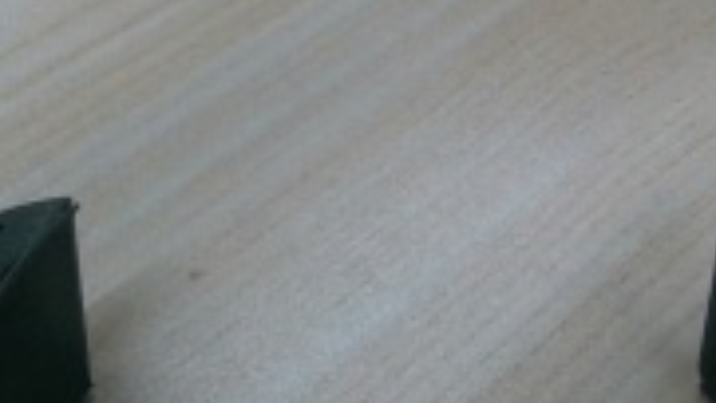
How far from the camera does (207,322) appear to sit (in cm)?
11.3

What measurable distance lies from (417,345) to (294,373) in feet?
0.05

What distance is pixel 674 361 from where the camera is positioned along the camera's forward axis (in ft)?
0.37

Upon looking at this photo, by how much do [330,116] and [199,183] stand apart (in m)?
0.02

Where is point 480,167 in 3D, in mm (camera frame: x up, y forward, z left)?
(5, 126, -18)

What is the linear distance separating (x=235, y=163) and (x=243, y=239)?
0.040 feet

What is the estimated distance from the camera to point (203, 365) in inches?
4.35

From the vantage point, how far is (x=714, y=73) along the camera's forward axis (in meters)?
0.14

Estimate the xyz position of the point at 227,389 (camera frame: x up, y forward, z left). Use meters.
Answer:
(-0.024, 0.109, 0.017)

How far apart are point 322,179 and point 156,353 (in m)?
0.03

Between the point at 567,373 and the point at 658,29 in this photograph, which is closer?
the point at 567,373

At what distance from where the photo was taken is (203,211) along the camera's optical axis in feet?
0.40

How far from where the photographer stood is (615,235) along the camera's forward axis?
122 mm

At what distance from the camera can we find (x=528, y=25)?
13.9 centimetres

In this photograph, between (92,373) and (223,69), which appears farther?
(223,69)

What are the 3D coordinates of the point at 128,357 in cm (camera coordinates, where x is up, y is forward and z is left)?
(-2.0, 11.0, 3.0)

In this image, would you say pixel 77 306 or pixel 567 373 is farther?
pixel 567 373

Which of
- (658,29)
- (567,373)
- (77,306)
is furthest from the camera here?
(658,29)

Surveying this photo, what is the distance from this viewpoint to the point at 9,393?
0.07 meters

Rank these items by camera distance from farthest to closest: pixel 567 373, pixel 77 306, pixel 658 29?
1. pixel 658 29
2. pixel 567 373
3. pixel 77 306

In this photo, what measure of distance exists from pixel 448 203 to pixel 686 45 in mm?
49

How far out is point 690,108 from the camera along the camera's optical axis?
13.3cm
